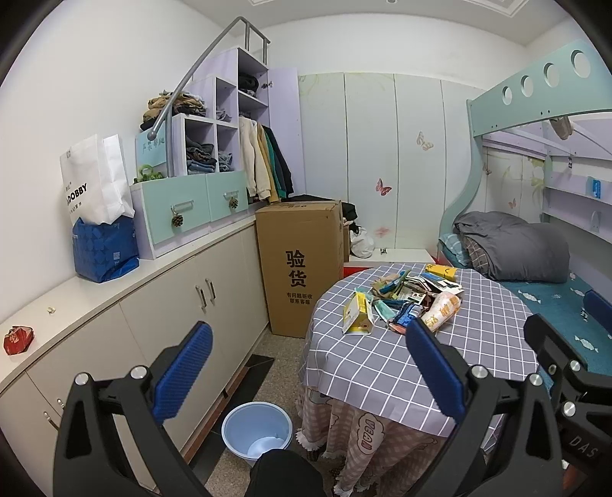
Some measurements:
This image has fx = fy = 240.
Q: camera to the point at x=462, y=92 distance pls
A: Roughly 4.2 feet
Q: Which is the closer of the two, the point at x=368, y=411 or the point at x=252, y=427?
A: The point at x=368, y=411
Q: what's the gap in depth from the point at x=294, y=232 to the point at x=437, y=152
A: Roughly 0.8 feet
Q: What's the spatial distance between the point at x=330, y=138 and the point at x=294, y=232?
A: Roughly 3.1 feet
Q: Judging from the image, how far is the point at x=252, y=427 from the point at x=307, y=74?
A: Roughly 7.9 feet
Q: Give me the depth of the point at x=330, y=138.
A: Roughly 5.7 feet
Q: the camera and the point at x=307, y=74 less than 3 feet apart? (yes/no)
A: No
